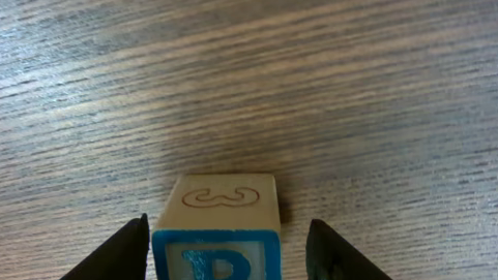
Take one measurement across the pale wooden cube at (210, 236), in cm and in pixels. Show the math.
Physical size ≈ 2.8 cm
Edges: (152, 236), (279, 236)
Apparent size = 279 - 152 = 127 px
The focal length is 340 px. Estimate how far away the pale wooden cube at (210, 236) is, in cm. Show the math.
Distance = focal length × physical size / apparent size = 340 × 2.8 / 127 = 7.5 cm
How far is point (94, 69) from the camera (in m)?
0.098
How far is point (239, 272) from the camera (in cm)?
7.6
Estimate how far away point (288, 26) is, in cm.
9.1
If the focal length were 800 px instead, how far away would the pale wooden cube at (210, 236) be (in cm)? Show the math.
Distance = focal length × physical size / apparent size = 800 × 2.8 / 127 = 17.6 cm
